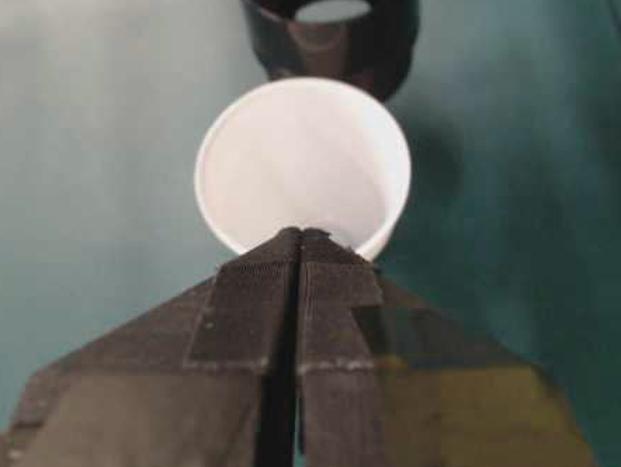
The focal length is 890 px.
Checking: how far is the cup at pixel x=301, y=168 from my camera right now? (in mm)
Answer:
370mm
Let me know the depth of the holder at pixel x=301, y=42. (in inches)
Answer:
13.2in
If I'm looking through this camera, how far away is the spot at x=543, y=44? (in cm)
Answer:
41.6cm
